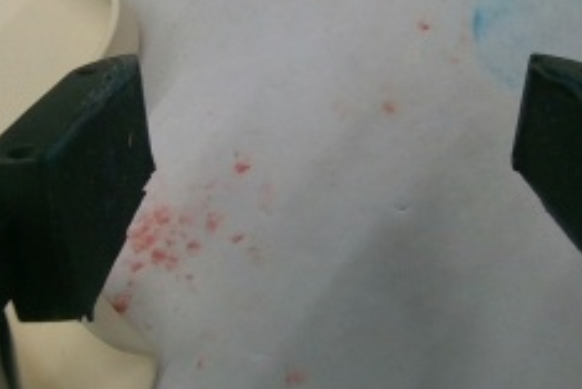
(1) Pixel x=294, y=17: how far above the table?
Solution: 0.000m
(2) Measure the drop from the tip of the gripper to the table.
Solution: 0.045m
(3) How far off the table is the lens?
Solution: 0.136m
